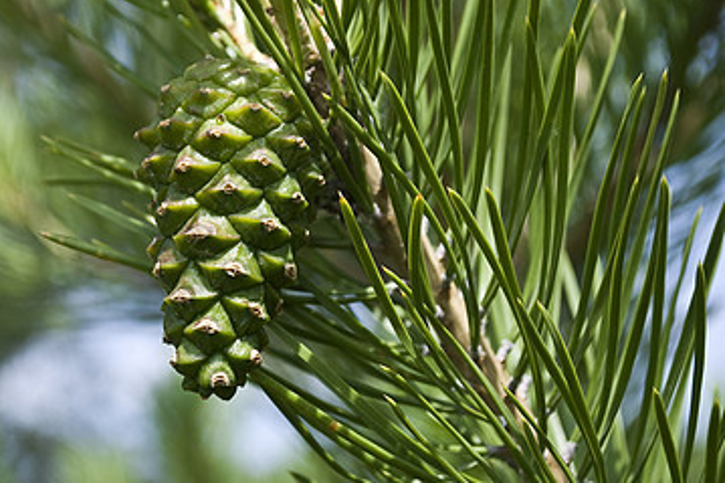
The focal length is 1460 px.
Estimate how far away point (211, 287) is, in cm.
20.7
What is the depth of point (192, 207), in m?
0.211
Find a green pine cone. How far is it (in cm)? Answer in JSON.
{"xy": [227, 213], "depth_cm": 20.9}
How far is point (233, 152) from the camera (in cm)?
21.2
